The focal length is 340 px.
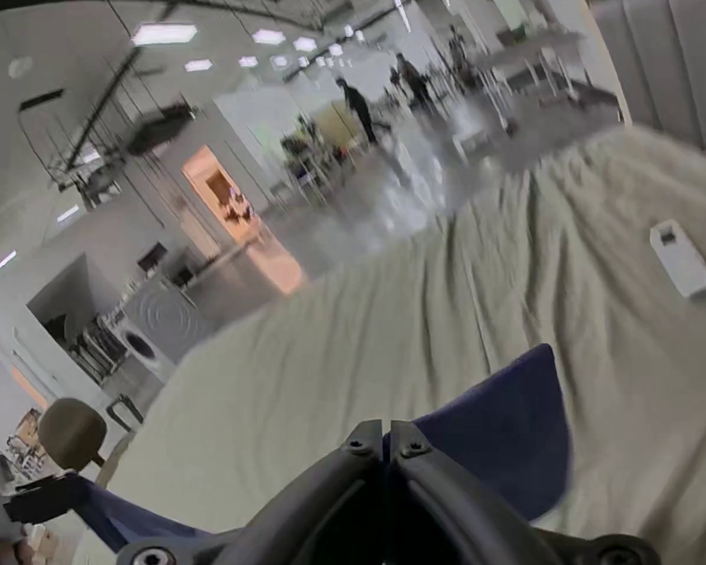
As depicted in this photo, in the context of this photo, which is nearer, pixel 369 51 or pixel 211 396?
pixel 211 396

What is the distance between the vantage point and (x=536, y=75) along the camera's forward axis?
3434 mm

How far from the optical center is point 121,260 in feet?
21.353

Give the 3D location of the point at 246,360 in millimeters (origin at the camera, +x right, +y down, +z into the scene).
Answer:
(-330, 237, 979)

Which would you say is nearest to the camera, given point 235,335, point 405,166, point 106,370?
point 235,335

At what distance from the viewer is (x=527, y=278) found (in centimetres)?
52.0

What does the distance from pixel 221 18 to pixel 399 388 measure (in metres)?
8.125

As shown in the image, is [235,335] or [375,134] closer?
[235,335]

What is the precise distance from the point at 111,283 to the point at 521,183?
7.903m

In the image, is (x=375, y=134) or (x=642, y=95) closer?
(x=642, y=95)

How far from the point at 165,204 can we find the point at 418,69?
658.5 cm

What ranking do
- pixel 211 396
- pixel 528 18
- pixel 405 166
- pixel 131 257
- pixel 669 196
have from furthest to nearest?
pixel 131 257, pixel 405 166, pixel 528 18, pixel 211 396, pixel 669 196

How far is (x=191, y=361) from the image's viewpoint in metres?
1.334

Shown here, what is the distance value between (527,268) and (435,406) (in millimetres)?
296

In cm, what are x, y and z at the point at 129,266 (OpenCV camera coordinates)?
(-513.4, -36.2, 661.2)

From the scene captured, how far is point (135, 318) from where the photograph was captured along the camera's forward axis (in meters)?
2.433

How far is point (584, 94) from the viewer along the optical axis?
2326 mm

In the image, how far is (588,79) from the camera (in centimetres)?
224.0

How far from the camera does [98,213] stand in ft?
20.676

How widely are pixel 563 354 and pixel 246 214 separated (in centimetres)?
784.1

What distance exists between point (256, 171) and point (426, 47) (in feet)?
15.304

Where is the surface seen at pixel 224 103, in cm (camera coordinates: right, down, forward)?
(-302.8, -406.4, 667.4)

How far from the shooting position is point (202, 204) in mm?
7352
